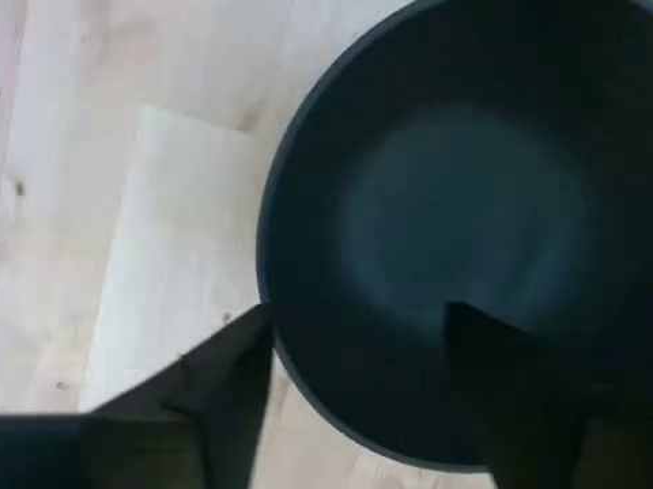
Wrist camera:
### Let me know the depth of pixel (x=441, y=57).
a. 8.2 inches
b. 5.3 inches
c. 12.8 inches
b. 5.3 inches

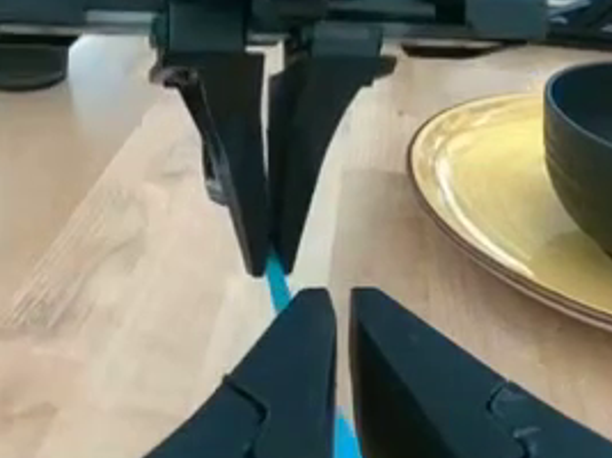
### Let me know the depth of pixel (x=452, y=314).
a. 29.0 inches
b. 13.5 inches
b. 13.5 inches

